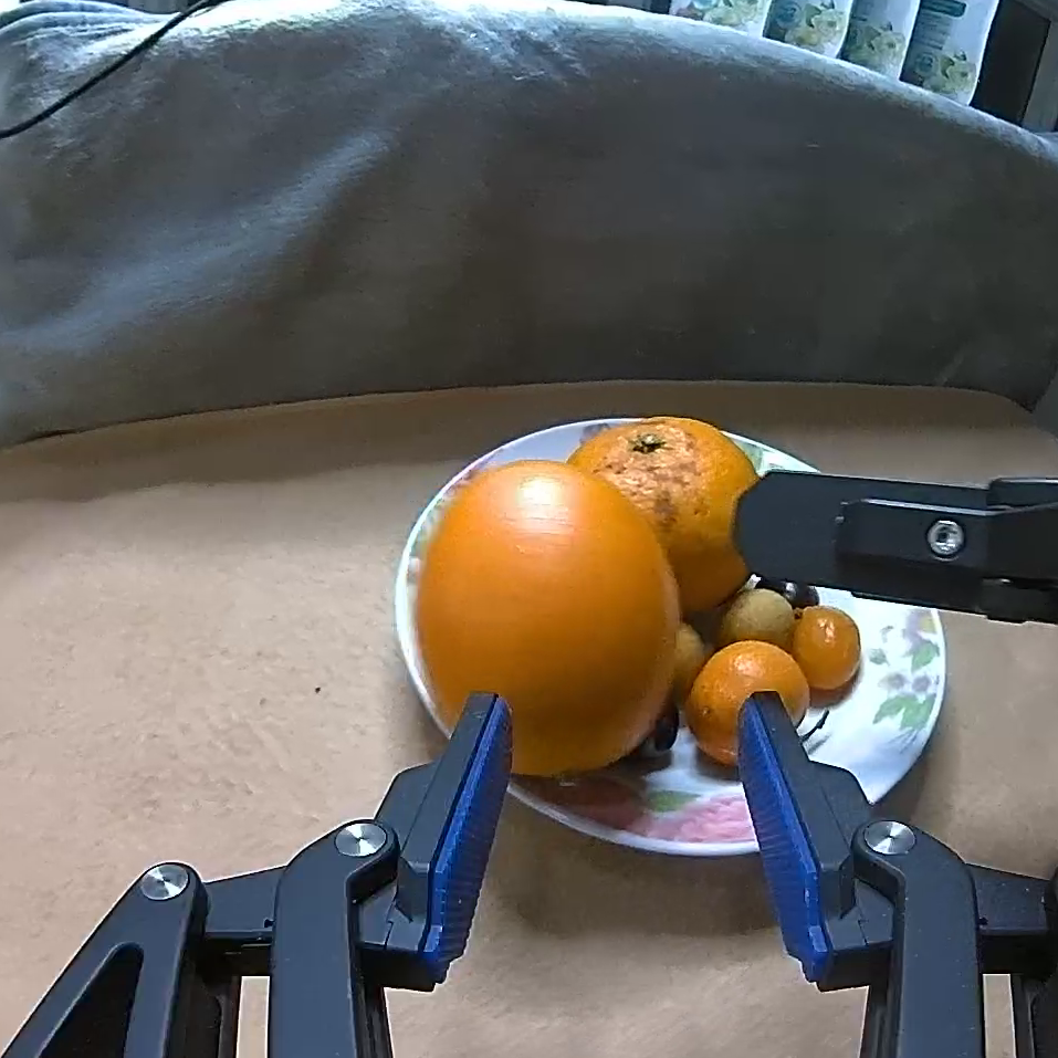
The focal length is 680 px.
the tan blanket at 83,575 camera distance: 20 cm
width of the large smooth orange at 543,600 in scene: 6 cm
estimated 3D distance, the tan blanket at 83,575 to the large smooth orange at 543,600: 20 cm
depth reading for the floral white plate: 17 cm
